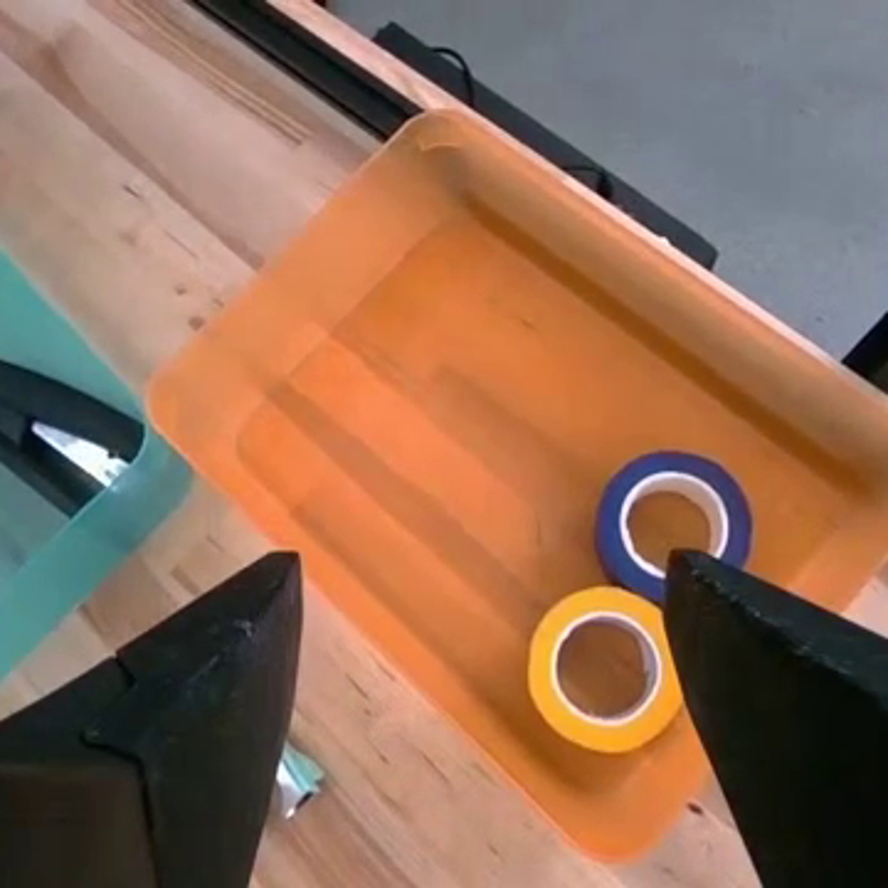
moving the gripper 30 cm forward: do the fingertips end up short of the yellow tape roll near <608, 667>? no
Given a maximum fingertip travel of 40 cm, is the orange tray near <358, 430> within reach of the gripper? yes
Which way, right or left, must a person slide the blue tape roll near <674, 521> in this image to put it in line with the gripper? left
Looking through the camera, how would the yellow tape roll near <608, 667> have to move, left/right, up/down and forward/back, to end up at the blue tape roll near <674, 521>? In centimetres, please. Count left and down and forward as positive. [-3.2, -5.9, 1.4]
